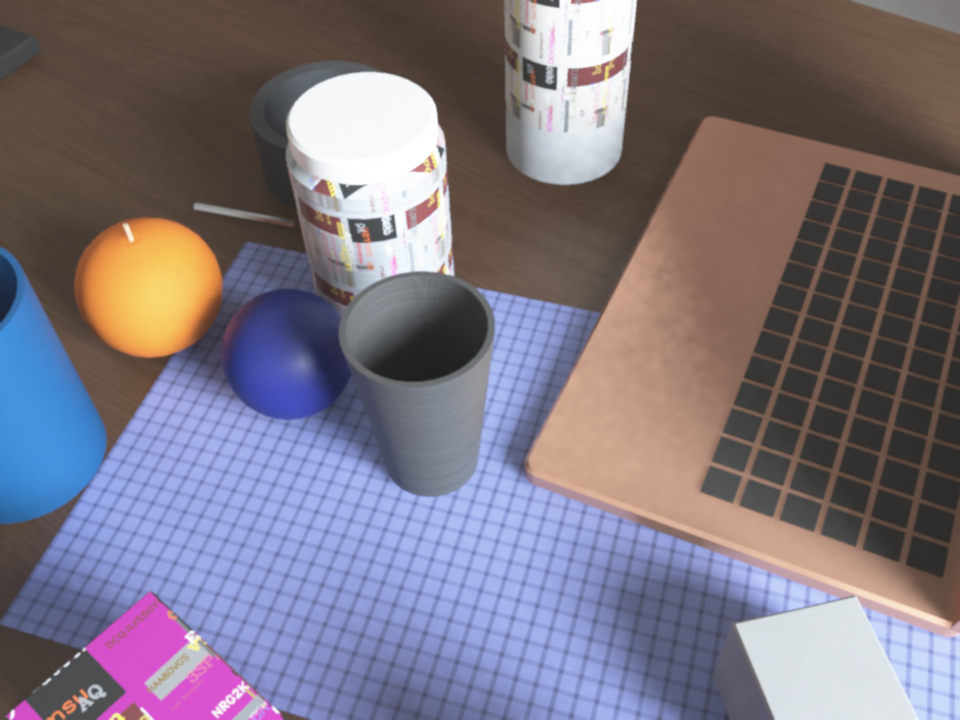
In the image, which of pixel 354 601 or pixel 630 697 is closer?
pixel 630 697

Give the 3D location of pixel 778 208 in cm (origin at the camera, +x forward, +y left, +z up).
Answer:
(60.9, -17.9, 9.1)

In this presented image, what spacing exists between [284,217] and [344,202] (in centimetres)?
15.2

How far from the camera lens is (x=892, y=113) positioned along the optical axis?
0.684 metres

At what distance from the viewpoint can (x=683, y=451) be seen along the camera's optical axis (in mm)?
499

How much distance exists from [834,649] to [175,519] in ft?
1.001

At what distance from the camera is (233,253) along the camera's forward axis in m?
0.615

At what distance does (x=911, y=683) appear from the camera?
0.433 metres

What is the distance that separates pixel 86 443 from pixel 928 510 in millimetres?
404

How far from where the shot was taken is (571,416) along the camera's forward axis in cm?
51.4

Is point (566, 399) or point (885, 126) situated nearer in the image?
point (566, 399)

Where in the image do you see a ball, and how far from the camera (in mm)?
(285, 354), 485 mm

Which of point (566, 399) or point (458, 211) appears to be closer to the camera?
point (566, 399)

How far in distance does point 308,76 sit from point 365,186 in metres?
0.198

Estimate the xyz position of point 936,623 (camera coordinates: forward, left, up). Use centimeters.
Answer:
(44.0, -19.7, -11.4)

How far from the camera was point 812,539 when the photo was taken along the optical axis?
465 millimetres

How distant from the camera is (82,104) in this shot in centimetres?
71.7

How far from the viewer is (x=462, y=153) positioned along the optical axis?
670 millimetres
